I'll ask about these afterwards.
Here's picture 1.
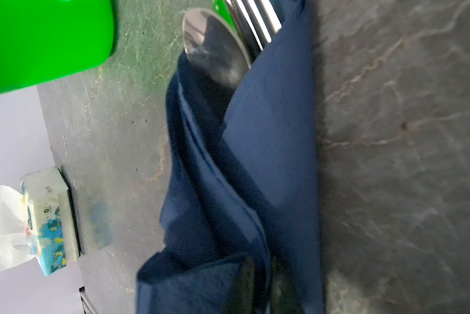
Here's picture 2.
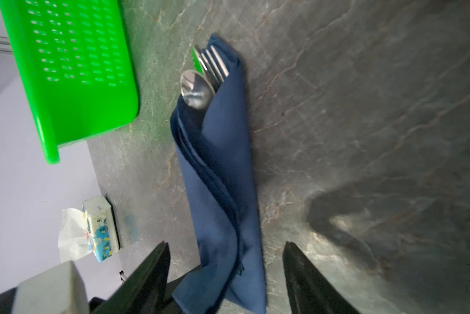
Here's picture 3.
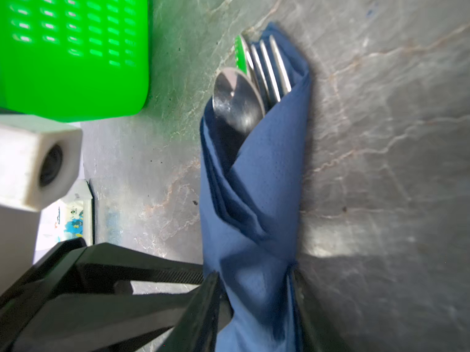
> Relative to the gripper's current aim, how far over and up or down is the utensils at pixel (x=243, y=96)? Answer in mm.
Left 4 millimeters, up 71 millimeters.
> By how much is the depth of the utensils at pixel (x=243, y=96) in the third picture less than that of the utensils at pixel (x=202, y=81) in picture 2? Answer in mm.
27 millimeters.
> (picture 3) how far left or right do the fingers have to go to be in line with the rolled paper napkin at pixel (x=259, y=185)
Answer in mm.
Right 3 millimeters.
